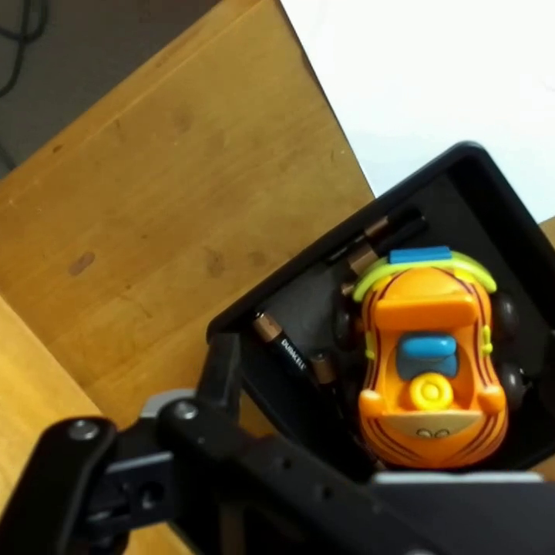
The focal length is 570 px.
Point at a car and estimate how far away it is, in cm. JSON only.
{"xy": [423, 297], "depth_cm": 27.0}
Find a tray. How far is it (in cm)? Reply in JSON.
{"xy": [469, 149], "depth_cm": 26.4}
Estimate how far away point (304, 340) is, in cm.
34.7
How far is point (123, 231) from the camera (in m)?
0.341
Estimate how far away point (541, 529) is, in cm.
8.6
